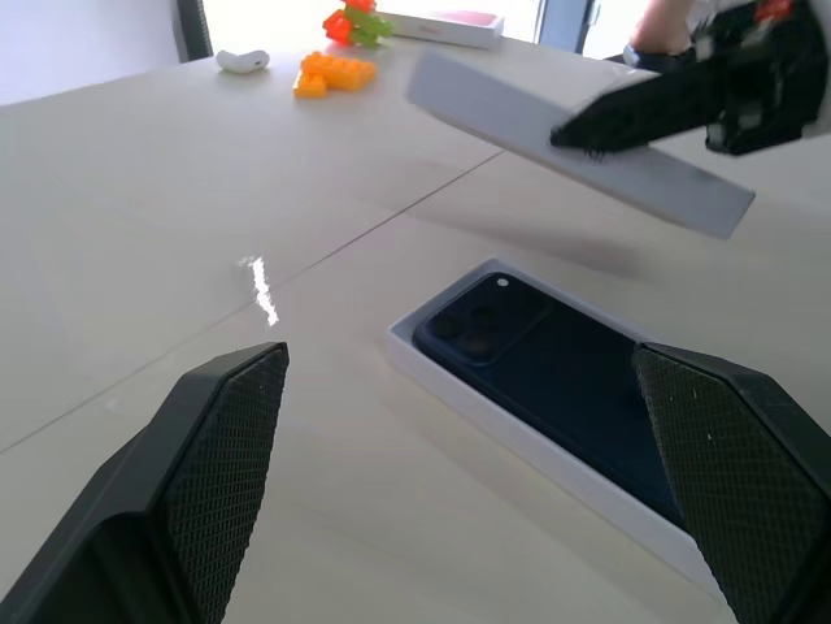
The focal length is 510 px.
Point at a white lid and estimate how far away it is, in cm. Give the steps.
Location: (571, 156)
Edges: (413, 73), (739, 220)
Apparent size = √((739 − 413)² + (220 − 73)²) = 358 px
Physical size ≈ 18.7 cm
Depth = focal length × physical size / apparent size = 510 × 18.7 / 358 = 26.6 cm
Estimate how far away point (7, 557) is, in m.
0.18
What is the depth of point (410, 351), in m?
0.24
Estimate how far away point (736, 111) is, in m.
0.22
